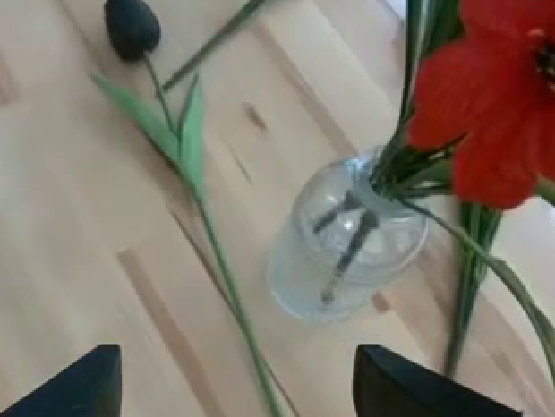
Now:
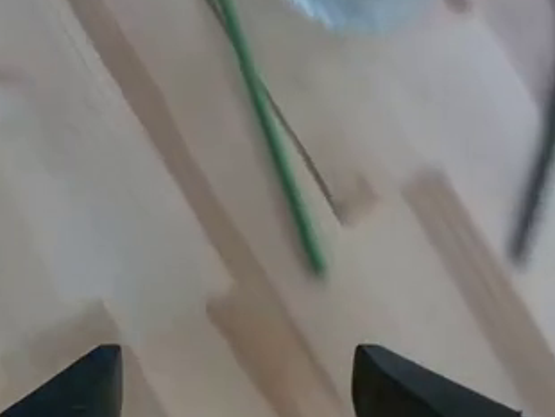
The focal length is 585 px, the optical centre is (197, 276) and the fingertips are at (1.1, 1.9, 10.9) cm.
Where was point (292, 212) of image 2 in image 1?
out of view
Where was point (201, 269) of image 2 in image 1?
out of view
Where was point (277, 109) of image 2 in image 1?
[271, 372]
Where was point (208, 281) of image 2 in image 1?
out of view
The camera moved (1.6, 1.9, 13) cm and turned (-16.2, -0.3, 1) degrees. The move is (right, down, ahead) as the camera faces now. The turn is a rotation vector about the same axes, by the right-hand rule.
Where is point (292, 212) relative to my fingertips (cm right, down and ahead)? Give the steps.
Match in image 1: out of view, so can't triangulate
Depth ≈ 20.9 cm
Right of the camera = (x - centre x) × depth / focal length = (292 - 197) × 20.9 / 585 = 3.4 cm
Down from the camera = (y - centre y) × depth / focal length = (212 - 276) × 20.9 / 585 = -2.3 cm
Offset = (right, down, depth) - fingertips = (3.4, -2.3, 20.9) - (1.1, 1.9, 10.9) = (2.3, -4.2, 10.0) cm
If I closed now, would that point be between the fingertips? no
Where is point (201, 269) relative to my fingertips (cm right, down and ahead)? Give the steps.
Match in image 1: out of view, so can't triangulate
Depth ≈ 20.6 cm
Right of the camera = (x - centre x) × depth / focal length = (201 - 197) × 20.6 / 585 = 0.1 cm
Down from the camera = (y - centre y) × depth / focal length = (269 - 276) × 20.6 / 585 = -0.2 cm
Offset = (right, down, depth) - fingertips = (0.1, -0.2, 20.6) - (1.1, 1.9, 10.9) = (-1.0, -2.1, 9.7) cm
If I closed now, would that point be between the fingertips? no
